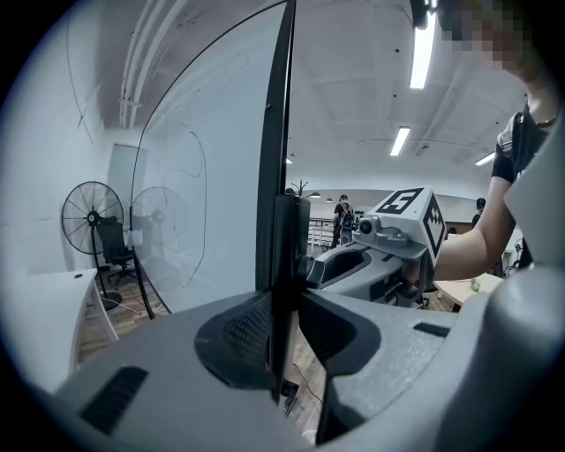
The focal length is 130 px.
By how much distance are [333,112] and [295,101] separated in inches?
41.40

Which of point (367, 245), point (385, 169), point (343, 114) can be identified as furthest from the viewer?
point (385, 169)

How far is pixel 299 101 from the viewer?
2.511m

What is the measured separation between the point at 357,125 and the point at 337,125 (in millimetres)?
575

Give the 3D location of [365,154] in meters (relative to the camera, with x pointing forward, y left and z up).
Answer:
(4.022, -2.953, 2.556)

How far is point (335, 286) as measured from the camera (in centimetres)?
10.5

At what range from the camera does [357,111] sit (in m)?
2.537

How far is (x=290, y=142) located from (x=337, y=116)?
6.316ft

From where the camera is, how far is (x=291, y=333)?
10.3 centimetres

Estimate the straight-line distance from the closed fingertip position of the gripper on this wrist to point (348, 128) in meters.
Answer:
4.759

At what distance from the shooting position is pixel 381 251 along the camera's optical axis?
0.129 meters

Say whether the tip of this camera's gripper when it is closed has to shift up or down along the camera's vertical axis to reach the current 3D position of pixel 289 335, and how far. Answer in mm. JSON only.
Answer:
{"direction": "down", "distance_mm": 50}

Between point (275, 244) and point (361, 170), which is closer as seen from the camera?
point (275, 244)

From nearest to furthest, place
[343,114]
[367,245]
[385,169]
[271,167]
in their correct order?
[271,167]
[367,245]
[343,114]
[385,169]

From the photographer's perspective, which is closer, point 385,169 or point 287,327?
point 287,327

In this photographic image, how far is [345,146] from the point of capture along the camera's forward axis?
4264mm

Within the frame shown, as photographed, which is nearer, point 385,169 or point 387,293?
point 387,293

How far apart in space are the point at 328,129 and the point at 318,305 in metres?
4.771

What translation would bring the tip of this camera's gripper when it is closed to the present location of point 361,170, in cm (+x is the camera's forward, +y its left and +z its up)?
(432.4, -293.6, 210.9)

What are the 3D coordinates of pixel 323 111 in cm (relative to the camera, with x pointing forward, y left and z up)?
(280.4, -104.5, 298.3)

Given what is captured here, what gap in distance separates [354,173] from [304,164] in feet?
6.575

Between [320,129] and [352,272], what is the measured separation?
471.5 centimetres

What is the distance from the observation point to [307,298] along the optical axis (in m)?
0.094

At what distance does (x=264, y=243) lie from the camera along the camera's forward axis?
99 millimetres

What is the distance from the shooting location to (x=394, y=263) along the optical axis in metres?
0.103

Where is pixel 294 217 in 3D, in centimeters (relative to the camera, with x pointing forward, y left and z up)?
(9.6, -0.8, 0.5)
